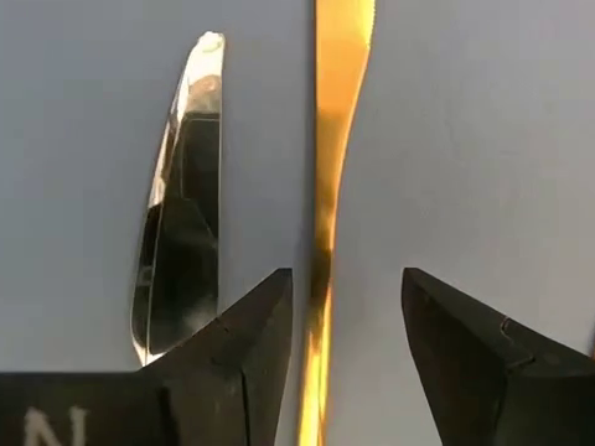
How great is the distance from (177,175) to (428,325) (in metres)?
0.07

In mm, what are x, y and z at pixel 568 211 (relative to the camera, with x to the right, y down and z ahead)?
(86, -4, 122)

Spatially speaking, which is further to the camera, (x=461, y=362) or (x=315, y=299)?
(x=315, y=299)

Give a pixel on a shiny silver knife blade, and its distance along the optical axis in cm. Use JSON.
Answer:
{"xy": [180, 198], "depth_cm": 11.3}

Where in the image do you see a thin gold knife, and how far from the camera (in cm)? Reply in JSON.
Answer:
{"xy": [331, 150], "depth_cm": 11.2}

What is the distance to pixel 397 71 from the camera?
11.2 cm

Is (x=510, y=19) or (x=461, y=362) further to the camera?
(x=510, y=19)

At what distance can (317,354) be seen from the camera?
11.9 cm

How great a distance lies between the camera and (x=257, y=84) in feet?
0.36

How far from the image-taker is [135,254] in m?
0.12

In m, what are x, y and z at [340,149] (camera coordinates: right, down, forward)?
(0.012, -0.021, 0.112)

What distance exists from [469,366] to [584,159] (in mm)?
88

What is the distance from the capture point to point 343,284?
4.77 inches

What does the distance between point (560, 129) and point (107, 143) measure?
0.431 feet

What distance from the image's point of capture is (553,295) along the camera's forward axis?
126 mm

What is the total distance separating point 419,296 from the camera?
0.09 meters

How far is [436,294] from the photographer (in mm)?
87
